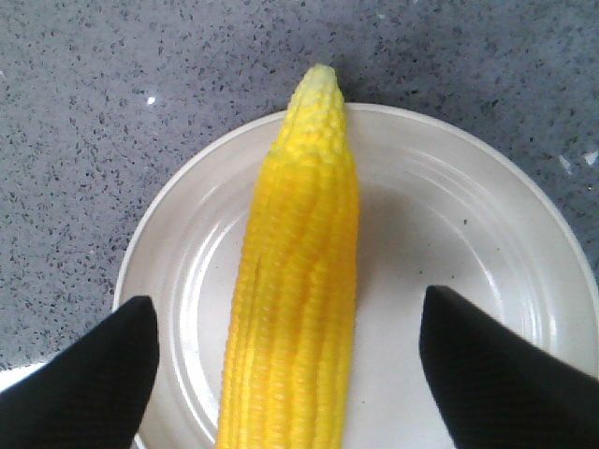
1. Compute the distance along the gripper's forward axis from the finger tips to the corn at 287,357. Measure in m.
0.027
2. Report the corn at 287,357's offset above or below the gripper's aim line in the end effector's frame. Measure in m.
down 0.034
